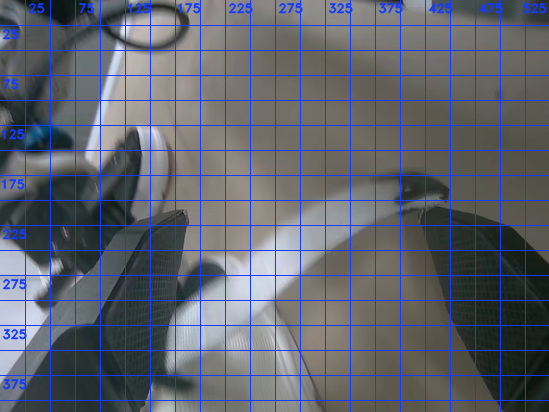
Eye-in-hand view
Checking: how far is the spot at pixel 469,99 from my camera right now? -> Roughly 4.0 in from the viewpoint.
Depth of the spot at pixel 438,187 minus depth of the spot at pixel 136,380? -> About 1.3 in.
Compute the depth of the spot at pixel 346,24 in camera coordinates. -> Somewhere near 6.0 in.
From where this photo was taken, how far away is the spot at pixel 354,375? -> That's 4.6 in.
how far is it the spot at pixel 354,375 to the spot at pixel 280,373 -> I'd say 1.2 in.
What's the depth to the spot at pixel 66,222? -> 7.4 in, roughly.
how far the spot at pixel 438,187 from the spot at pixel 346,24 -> I get 3.7 in.
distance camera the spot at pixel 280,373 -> The camera is 5.2 in from the spot at pixel 280,373.
